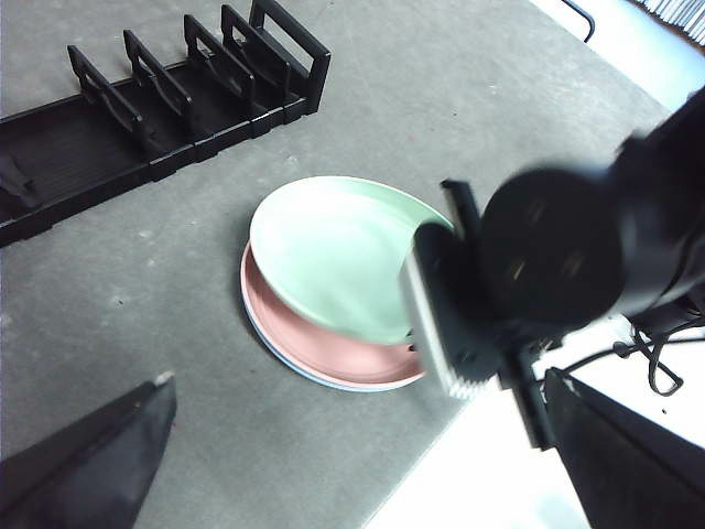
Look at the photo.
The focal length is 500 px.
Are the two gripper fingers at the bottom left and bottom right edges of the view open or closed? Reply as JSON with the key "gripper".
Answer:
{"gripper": "open"}
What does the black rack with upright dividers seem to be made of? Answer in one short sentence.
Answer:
It seems to be made of plastic.
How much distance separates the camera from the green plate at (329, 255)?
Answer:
46 cm.
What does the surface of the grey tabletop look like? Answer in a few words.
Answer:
Mottled, with small pale marks
